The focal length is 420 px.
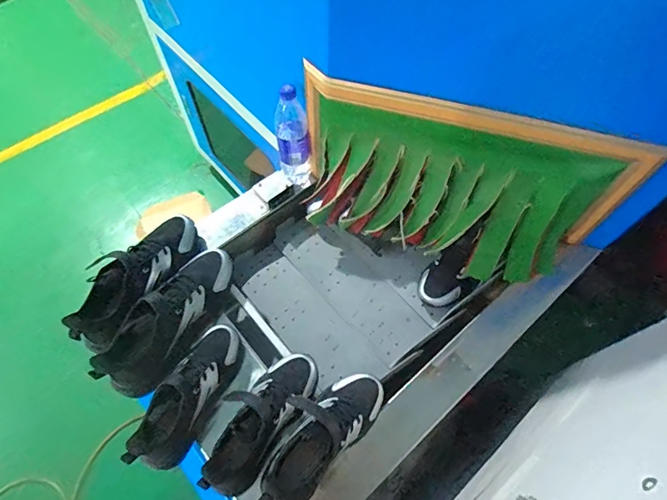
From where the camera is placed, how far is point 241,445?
62.2 centimetres

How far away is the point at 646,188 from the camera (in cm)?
70.6

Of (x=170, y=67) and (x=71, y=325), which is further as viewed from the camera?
(x=170, y=67)

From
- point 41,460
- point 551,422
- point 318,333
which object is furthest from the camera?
point 41,460

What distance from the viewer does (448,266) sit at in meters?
0.840

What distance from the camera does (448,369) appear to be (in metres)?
0.752

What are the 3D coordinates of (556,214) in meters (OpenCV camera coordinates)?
(0.409, -0.066, 0.768)

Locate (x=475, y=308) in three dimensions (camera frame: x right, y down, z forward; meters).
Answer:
(0.284, 0.115, 0.839)

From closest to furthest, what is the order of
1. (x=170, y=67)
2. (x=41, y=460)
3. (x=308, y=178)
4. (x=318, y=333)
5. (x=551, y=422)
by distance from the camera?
(x=551, y=422)
(x=318, y=333)
(x=308, y=178)
(x=170, y=67)
(x=41, y=460)

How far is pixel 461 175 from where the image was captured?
0.793 metres

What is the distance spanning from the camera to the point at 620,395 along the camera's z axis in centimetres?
51.7

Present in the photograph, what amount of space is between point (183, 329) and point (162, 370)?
8.0 centimetres

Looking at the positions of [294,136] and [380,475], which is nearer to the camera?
[380,475]

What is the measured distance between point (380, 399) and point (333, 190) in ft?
1.384

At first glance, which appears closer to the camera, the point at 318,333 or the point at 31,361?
the point at 318,333

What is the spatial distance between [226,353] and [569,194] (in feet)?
2.147

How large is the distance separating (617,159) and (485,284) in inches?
12.43

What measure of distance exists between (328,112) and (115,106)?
5.833 feet

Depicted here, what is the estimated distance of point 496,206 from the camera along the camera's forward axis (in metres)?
0.782

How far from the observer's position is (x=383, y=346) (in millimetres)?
837

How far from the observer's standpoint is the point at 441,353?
76.6 centimetres

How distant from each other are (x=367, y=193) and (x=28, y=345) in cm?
182.7

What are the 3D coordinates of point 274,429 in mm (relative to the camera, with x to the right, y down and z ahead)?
(-89, 274, 647)
